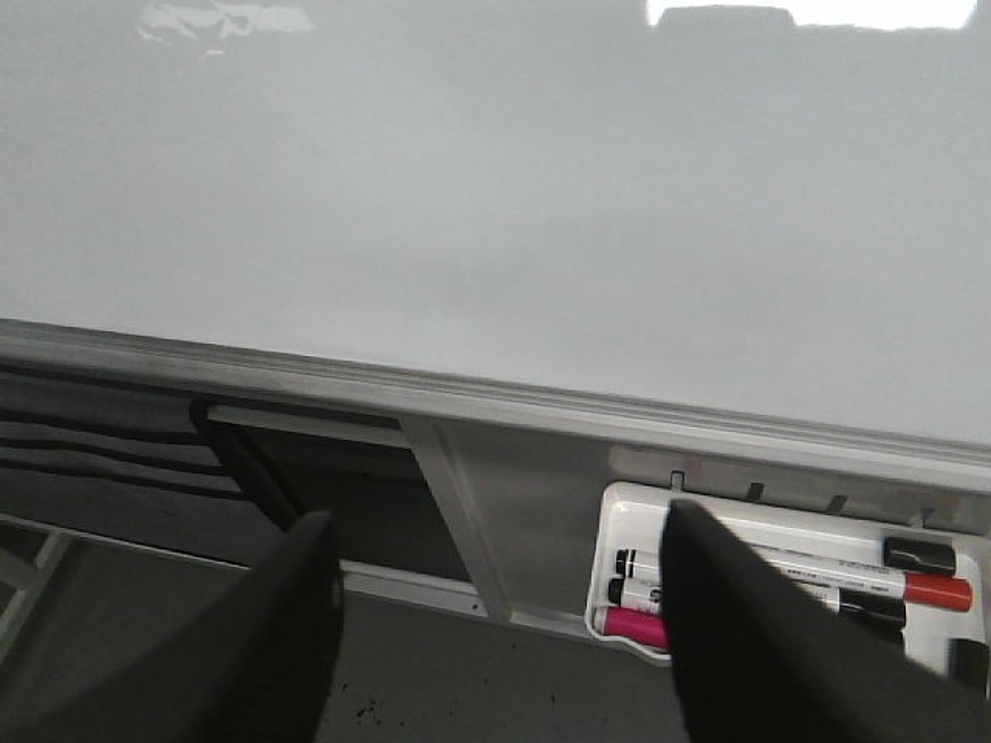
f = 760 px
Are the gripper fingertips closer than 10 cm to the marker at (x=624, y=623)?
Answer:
no
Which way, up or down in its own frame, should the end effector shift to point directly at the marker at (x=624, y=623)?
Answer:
down
